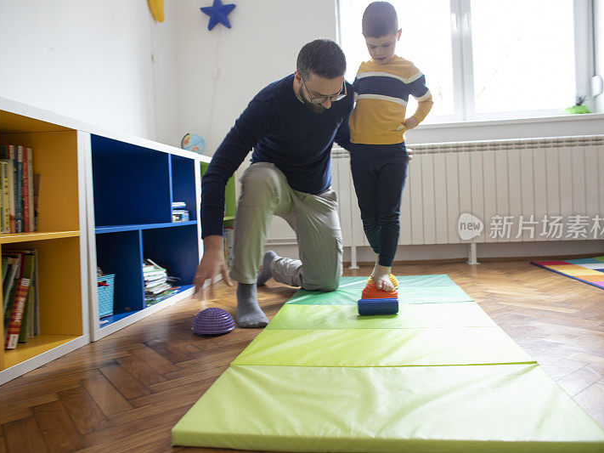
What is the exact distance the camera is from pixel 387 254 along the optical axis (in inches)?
67.2

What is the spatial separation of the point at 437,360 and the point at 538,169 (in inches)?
91.1

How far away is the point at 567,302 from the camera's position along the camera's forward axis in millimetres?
1686

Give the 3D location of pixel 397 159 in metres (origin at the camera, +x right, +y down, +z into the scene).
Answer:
(0.37, -0.26, 1.70)

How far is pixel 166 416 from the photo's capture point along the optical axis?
0.87 metres

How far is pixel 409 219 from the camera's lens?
9.63 feet

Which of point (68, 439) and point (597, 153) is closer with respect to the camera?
point (68, 439)

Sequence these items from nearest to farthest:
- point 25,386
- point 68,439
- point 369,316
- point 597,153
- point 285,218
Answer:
point 68,439 < point 25,386 < point 369,316 < point 285,218 < point 597,153

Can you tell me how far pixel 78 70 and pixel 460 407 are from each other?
209 cm

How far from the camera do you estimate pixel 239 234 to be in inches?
62.6

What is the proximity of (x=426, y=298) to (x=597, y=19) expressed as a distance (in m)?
2.70

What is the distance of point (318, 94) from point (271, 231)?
5.91ft

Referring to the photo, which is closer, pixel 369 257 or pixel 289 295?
pixel 289 295

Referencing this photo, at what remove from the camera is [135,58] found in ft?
8.46

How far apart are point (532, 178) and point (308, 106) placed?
78.5 inches

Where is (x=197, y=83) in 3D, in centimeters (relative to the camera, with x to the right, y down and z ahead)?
(-76, -104, 318)

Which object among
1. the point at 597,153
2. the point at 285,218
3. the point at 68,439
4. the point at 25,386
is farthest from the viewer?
the point at 597,153

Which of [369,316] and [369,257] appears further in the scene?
[369,257]

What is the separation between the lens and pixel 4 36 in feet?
5.22

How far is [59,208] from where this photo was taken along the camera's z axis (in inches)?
55.2

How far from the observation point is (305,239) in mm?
1888

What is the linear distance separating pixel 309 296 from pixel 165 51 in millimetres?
2109

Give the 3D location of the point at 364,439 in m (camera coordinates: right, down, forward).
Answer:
(0.10, 0.34, 0.70)
